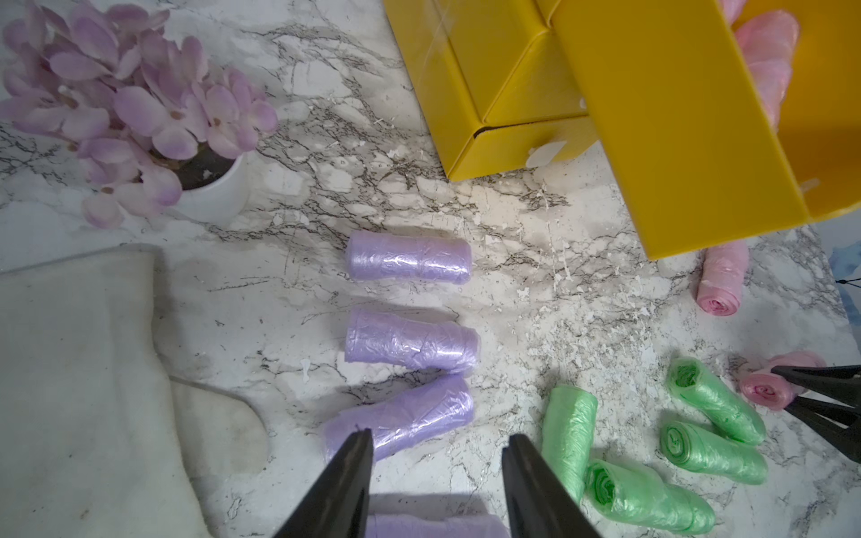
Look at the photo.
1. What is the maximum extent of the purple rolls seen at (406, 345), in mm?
around 98 mm
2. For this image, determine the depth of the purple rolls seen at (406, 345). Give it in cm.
around 21.7 cm
